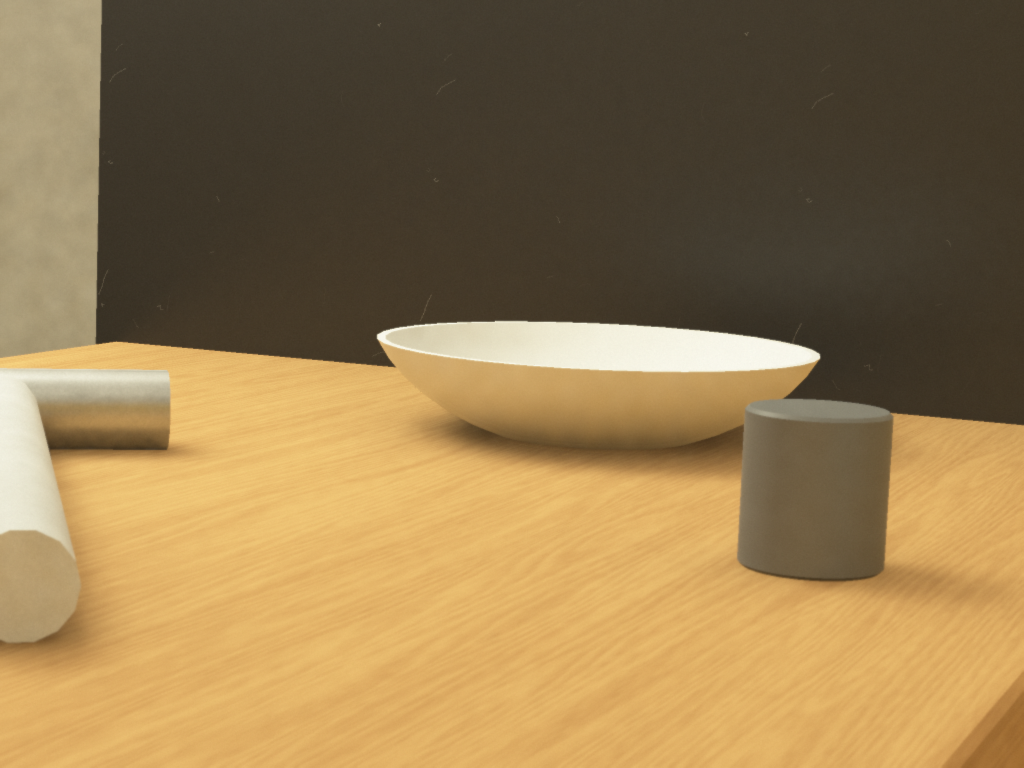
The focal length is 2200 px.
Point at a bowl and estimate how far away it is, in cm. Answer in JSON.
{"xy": [593, 393], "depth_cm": 74.3}
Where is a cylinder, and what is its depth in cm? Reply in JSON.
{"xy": [815, 489], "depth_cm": 56.8}
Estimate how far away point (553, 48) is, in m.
0.959
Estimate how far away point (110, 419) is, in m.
0.726
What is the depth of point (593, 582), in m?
0.560
